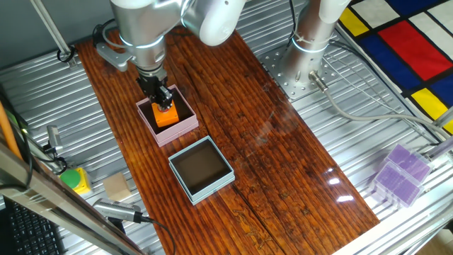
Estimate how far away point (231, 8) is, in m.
0.658
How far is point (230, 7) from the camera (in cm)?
65.4
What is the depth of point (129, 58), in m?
0.779
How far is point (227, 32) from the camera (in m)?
0.703
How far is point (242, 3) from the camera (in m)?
0.674
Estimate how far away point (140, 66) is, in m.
0.782
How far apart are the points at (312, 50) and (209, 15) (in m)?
0.530
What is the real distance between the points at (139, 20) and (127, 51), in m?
0.126
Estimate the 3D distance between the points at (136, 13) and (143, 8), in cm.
1.6
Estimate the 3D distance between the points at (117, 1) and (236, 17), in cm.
23.6
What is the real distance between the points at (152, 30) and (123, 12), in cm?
7.5
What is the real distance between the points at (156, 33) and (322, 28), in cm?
53.3
